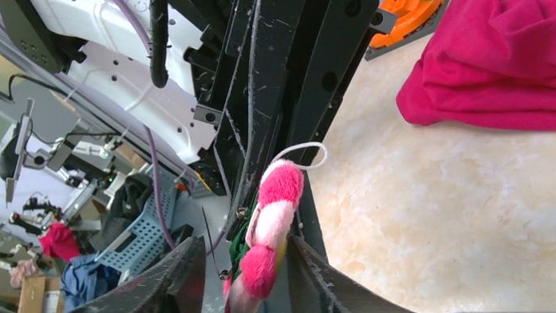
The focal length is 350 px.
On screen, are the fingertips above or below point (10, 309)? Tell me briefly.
The fingertips appear above point (10, 309) in the photo.
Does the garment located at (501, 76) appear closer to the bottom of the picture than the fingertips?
No.
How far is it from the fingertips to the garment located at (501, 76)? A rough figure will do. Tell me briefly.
It's 312mm.
